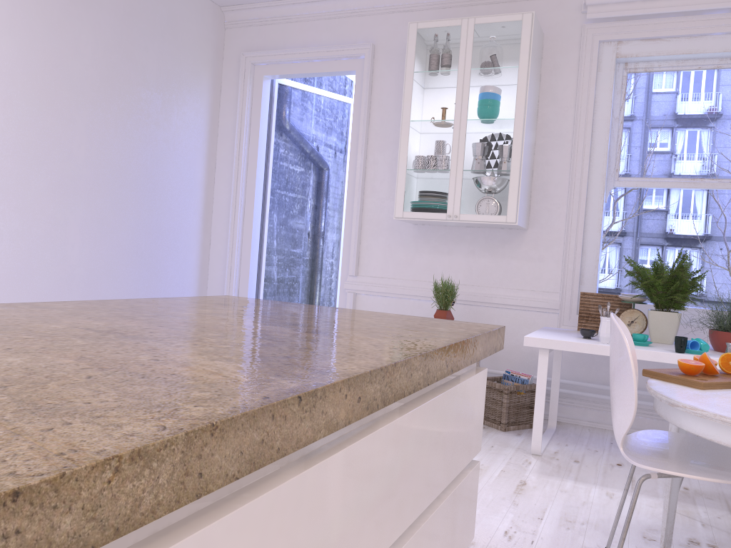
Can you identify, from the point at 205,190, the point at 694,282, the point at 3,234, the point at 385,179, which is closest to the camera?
the point at 694,282

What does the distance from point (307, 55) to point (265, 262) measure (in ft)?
5.62

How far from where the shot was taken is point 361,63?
15.8 ft

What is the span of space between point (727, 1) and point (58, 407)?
4.40 m

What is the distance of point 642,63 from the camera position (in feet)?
13.5

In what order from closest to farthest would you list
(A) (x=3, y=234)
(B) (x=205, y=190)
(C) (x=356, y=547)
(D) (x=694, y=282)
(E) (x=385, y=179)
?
(C) (x=356, y=547) < (D) (x=694, y=282) < (A) (x=3, y=234) < (E) (x=385, y=179) < (B) (x=205, y=190)

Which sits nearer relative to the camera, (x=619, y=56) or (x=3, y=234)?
(x=3, y=234)

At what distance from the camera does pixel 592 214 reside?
4127mm

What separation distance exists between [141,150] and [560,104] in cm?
291

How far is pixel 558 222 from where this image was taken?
4180mm

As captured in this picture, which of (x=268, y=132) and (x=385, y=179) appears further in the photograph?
(x=268, y=132)

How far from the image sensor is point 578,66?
4.14 m

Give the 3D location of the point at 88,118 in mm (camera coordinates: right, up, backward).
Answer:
(-1780, 1001, -4063)

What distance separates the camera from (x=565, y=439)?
3.66 metres

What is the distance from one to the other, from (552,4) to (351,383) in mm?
4281

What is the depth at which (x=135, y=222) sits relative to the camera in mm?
4511

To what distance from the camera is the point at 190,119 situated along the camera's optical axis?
16.3 feet

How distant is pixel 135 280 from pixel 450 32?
2.76 m

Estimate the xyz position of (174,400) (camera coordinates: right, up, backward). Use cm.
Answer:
(-13, -9, -44)

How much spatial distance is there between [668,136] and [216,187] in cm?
341

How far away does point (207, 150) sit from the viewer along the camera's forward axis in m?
5.17

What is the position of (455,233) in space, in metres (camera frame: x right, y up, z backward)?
(0.64, 0.28, -4.46)
